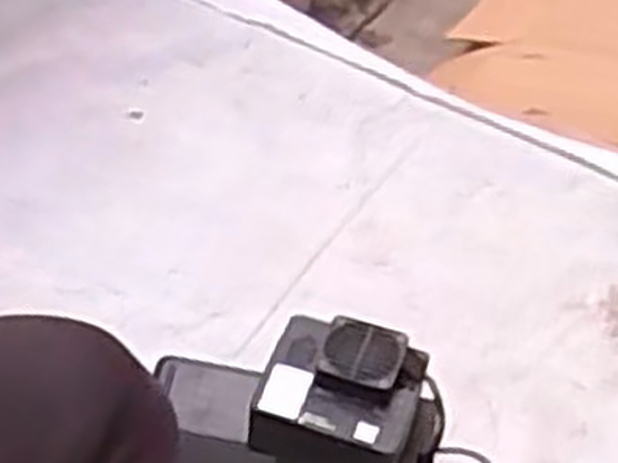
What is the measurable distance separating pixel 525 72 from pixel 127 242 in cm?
114.4

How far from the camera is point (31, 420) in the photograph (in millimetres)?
424

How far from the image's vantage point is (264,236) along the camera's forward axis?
774 millimetres

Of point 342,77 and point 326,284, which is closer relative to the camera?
point 326,284

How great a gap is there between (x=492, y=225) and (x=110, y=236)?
271 mm

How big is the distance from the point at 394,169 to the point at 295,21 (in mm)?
201

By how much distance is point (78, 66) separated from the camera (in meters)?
0.886

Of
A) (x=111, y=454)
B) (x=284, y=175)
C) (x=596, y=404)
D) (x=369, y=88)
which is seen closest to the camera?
(x=111, y=454)

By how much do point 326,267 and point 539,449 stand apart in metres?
0.175

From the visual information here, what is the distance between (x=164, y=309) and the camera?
709mm

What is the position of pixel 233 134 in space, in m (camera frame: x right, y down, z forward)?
(-0.058, -0.073, 0.844)

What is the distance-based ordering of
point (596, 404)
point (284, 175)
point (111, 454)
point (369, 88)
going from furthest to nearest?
point (369, 88), point (284, 175), point (596, 404), point (111, 454)

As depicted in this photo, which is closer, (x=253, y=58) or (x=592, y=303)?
(x=592, y=303)

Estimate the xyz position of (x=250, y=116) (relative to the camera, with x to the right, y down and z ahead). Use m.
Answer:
(-0.046, -0.088, 0.861)

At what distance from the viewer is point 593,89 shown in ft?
5.711

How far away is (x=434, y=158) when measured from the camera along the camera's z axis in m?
0.858

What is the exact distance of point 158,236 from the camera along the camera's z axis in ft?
2.466

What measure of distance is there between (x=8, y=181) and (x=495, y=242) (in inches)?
13.52

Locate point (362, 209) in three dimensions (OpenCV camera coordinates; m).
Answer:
(0.036, -0.015, 0.808)

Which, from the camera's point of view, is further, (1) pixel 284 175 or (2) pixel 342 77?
(2) pixel 342 77

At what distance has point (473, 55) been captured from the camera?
1.809 m

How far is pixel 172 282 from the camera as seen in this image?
0.719 m

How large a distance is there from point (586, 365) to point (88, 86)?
0.420 metres
